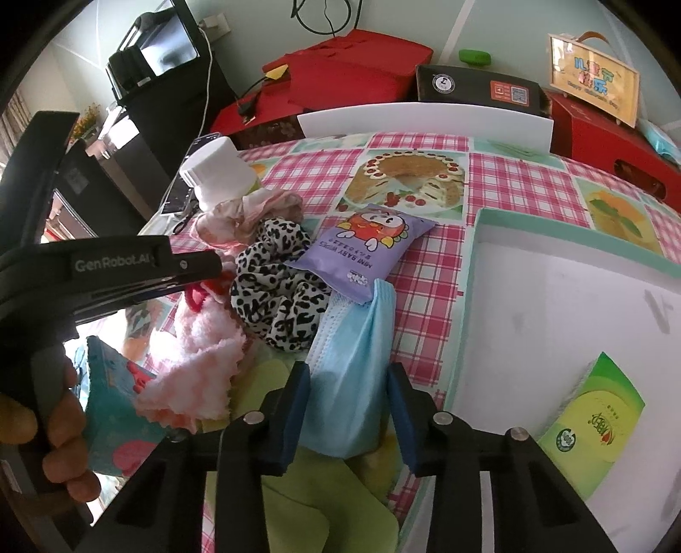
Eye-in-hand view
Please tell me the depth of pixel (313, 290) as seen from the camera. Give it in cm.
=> Pixel (313, 290) sits about 16 cm away.
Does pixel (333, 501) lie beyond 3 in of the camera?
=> Yes.
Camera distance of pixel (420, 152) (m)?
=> Roughly 0.25 m from the viewpoint.
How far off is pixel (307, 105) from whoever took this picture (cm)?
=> I'd estimate 35 cm.
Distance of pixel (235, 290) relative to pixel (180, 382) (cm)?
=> Best guess: 7 cm.
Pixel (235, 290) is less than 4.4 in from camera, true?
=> No.
